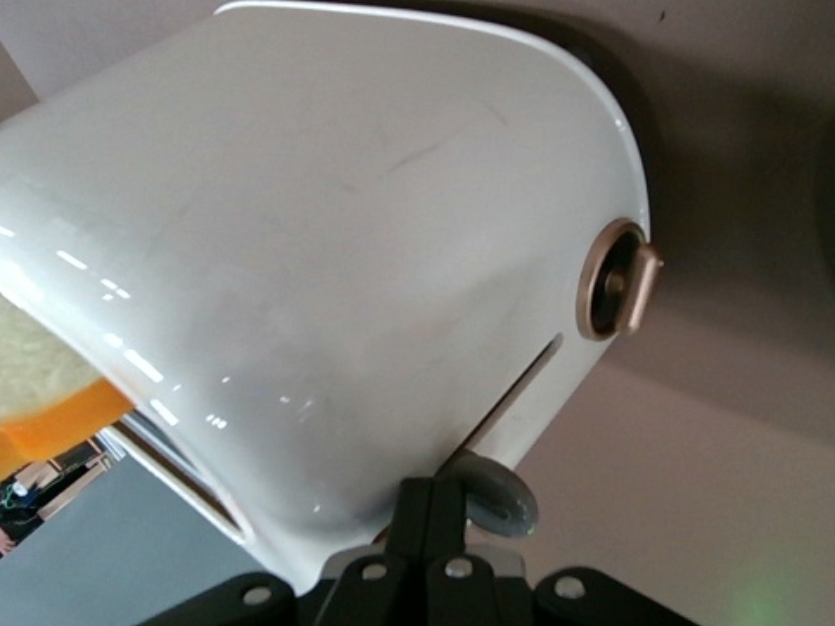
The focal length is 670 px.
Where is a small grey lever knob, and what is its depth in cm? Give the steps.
Location: (491, 495)
Edges: (460, 455), (525, 536)
Size in the image = √((525 − 460)² + (536 − 455)²) = 104 px
True size ≈ 2.4 cm
Distance from the camera = focal length × true size / size in the image = 670 × 2.4 / 104 = 15.5 cm
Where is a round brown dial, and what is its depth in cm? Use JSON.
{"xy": [616, 281], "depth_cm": 20.8}
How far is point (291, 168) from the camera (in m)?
0.168
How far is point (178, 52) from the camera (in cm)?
24.1
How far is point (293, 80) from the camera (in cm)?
20.5
